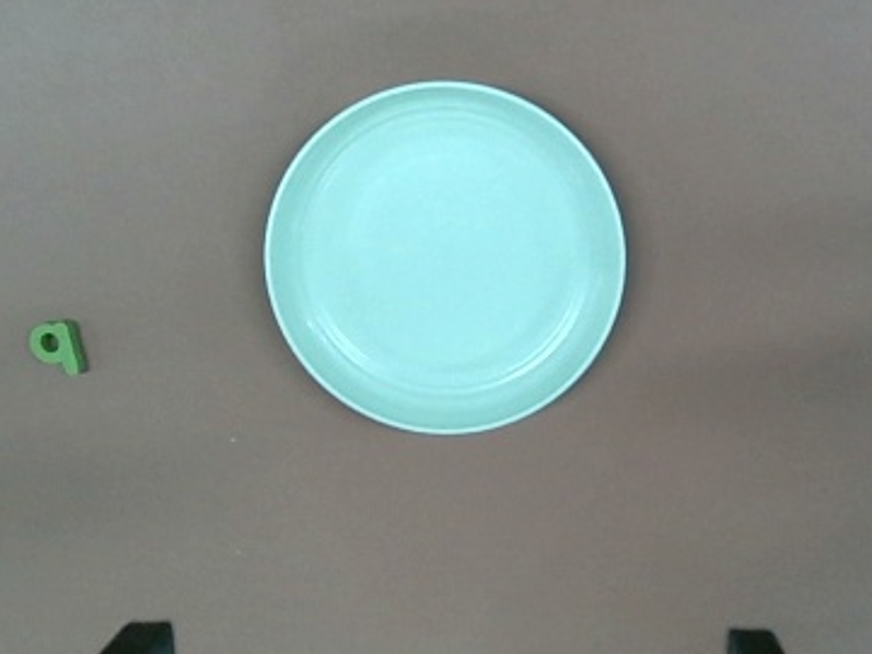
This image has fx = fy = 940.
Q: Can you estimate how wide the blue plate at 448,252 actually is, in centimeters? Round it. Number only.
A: 20
